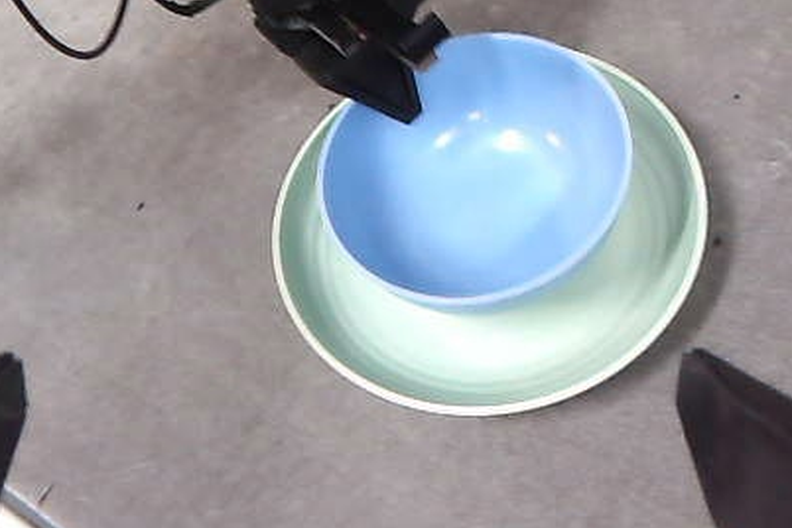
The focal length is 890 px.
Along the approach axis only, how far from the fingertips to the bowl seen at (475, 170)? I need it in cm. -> 30.6 cm.
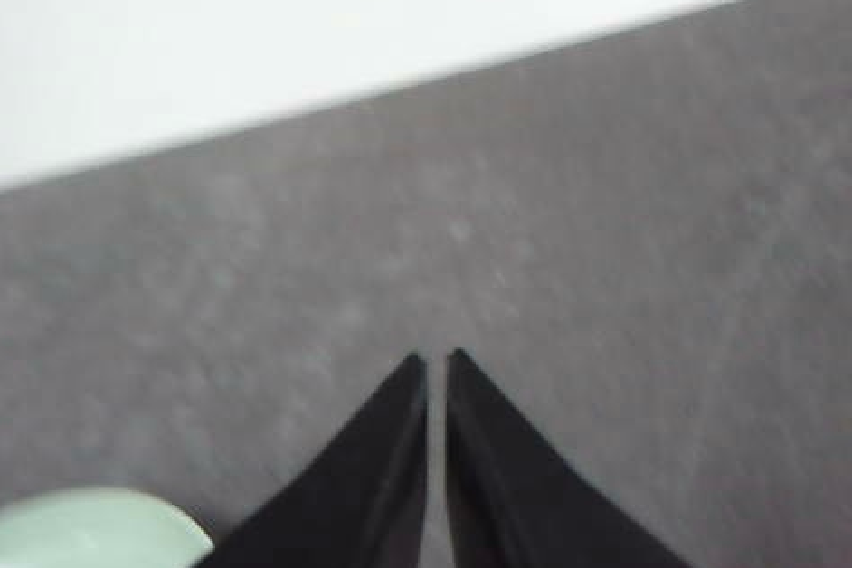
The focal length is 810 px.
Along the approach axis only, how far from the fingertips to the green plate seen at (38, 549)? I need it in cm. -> 15.8 cm.
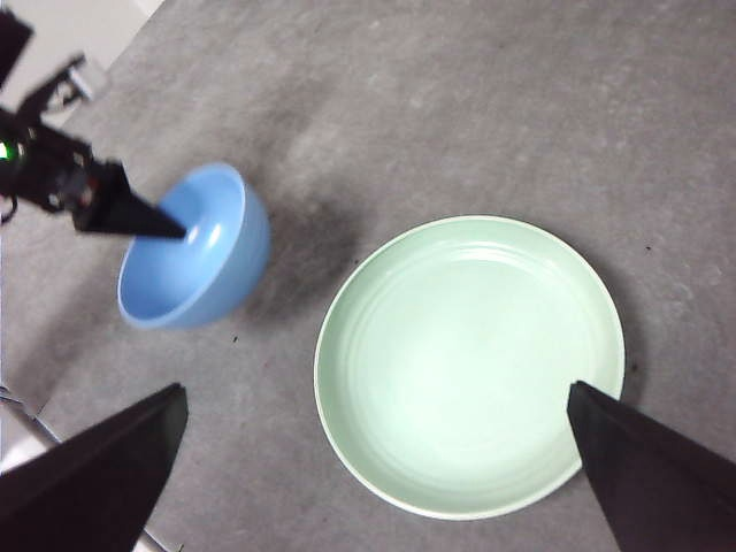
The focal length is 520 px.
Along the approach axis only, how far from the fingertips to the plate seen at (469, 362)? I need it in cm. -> 19.7 cm.
